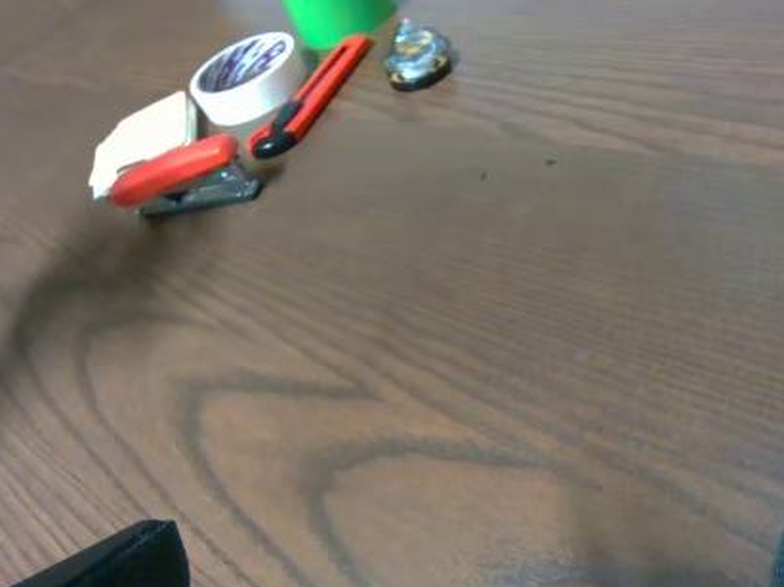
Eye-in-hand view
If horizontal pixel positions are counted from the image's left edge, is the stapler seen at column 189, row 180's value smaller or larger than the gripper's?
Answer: smaller
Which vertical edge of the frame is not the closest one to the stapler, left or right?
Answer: right
